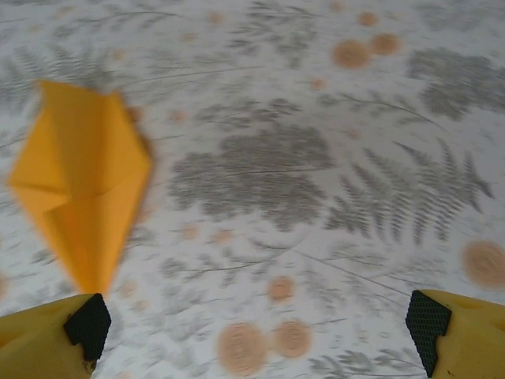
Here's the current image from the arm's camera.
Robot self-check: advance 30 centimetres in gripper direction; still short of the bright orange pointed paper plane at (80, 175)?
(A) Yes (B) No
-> (B)
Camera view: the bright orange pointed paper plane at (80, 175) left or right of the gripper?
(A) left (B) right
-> (A)
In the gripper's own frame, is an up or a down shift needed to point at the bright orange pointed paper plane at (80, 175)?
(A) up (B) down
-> (B)
